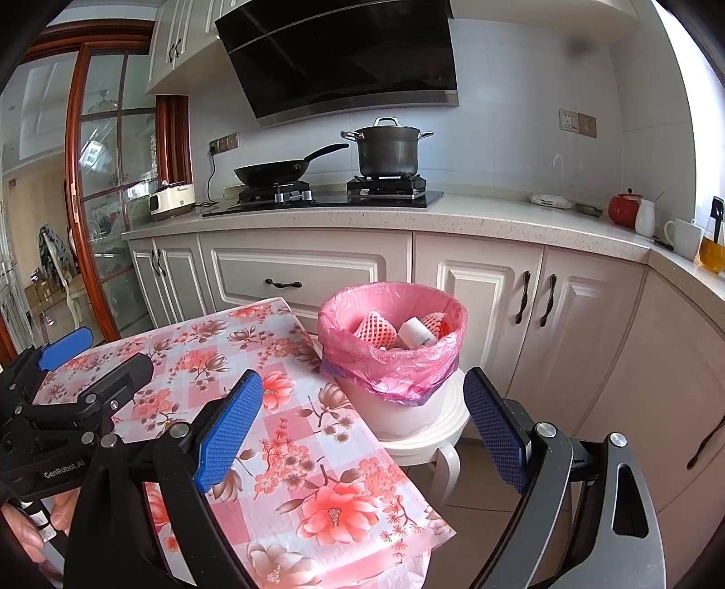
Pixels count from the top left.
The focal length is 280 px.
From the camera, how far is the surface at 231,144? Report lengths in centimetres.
The camera is 129.1 centimetres from the surface at 231,144.
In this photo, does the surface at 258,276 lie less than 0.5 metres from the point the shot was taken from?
no
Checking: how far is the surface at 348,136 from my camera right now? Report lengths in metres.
0.774 metres, roughly.
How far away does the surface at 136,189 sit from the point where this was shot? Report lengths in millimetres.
About 1232 millimetres from the camera.
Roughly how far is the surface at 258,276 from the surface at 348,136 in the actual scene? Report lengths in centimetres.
Looks like 52.9 centimetres.
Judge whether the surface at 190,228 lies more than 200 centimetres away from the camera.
no
